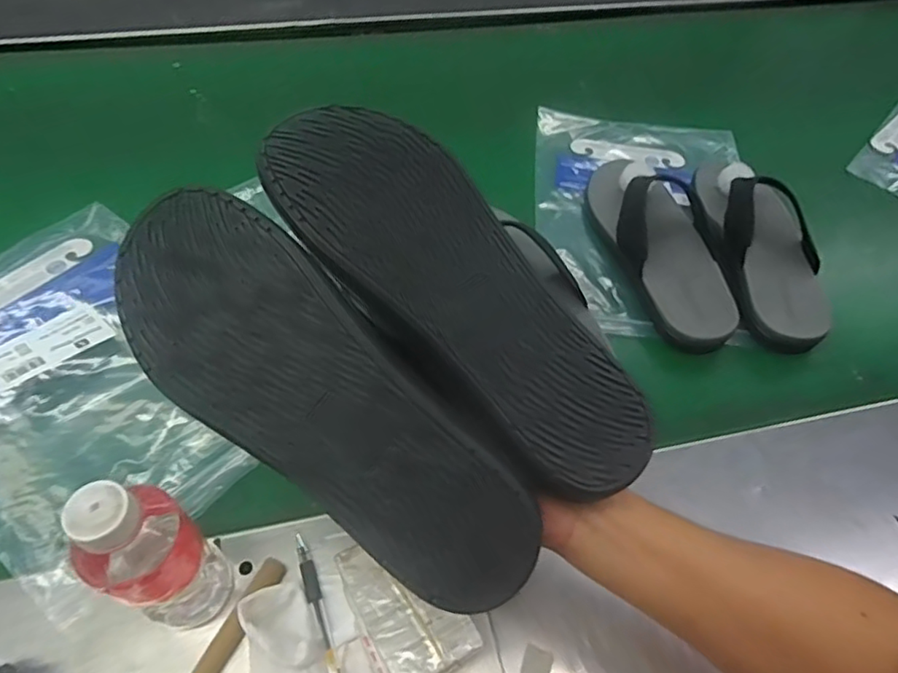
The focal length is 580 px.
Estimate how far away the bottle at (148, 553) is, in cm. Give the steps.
Edges: (63, 507), (231, 597)
Actual span ≈ 11.7 cm
Apparent span = √((231 − 63)² + (597 − 507)²) = 191 px
Distance from the camera = focal length × actual span / apparent span = 580 × 11.7 / 191 = 35.5 cm
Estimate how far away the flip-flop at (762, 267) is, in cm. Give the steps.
Edges: (732, 162), (805, 351)
Actual span ≈ 22.8 cm
Apparent span = √((805 − 732)² + (351 − 162)²) = 203 px
Distance from the camera = focal length × actual span / apparent span = 580 × 22.8 / 203 = 65.1 cm
